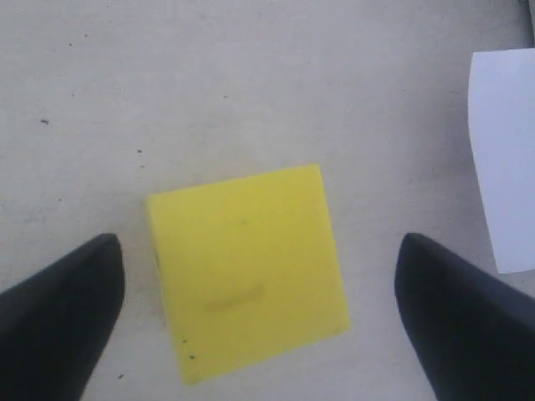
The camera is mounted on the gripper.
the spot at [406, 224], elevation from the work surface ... 0.000 m
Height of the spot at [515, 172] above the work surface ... 0.033 m
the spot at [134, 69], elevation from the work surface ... 0.000 m
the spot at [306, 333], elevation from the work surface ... 0.062 m
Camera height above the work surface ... 0.188 m
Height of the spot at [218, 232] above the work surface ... 0.061 m
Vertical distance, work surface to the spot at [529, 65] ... 0.037 m
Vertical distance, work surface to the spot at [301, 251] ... 0.061 m
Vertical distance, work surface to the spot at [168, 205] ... 0.061 m
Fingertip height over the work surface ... 0.070 m
